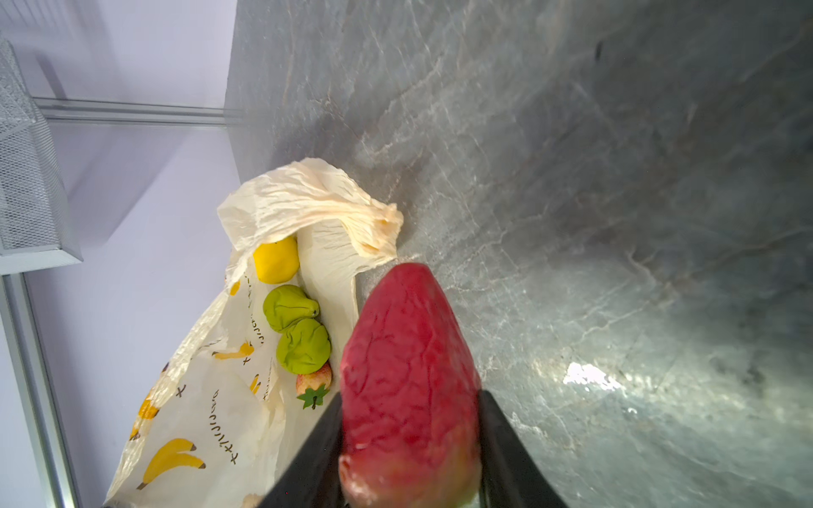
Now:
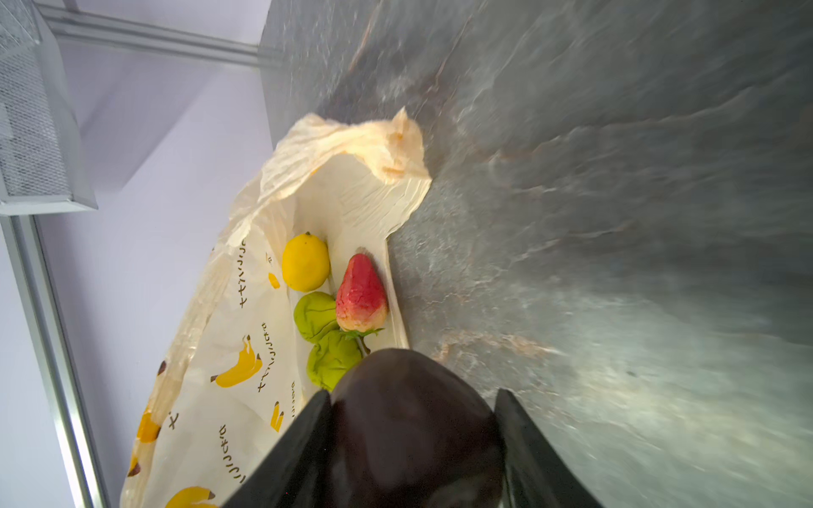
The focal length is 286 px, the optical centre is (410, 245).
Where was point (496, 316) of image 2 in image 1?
hidden
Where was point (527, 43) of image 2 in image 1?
[363, 61]
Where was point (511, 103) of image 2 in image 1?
[364, 100]
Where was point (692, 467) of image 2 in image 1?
[480, 291]
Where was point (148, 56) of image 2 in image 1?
[127, 128]
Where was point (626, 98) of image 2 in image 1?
[404, 79]
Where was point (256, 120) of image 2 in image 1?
[226, 169]
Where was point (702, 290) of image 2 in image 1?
[453, 174]
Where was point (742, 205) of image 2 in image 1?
[452, 120]
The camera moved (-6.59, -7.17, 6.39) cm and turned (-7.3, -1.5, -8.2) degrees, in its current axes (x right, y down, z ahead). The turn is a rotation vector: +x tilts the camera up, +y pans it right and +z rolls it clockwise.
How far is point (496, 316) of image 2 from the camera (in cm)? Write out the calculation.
In image 1: hidden, so can't triangulate
Depth ~ 18.0 cm
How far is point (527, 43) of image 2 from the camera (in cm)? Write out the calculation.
In image 1: (363, 61)
Lens distortion: small, but non-square pixels can throw off triangulation
Depth ~ 13.7 cm
